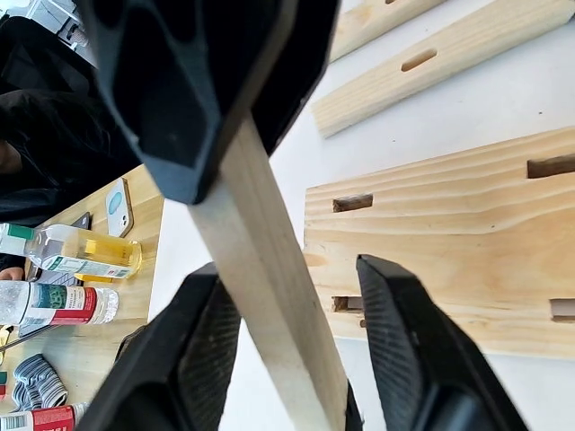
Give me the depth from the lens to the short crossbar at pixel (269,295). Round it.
3 inches
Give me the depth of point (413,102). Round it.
10 inches
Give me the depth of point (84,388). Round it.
20 inches
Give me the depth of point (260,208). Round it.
3 inches
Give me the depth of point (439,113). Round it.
9 inches
